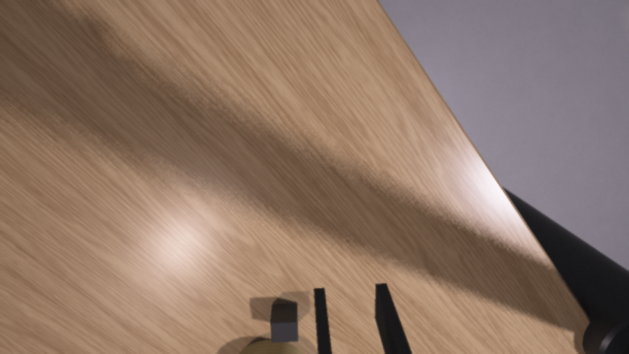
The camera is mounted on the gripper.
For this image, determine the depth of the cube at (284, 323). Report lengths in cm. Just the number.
26.8
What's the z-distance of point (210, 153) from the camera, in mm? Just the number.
239
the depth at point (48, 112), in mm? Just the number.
224
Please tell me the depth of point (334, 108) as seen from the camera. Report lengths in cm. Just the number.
23.1
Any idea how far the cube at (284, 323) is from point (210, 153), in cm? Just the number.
14.5
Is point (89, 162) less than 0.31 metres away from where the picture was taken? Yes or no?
yes
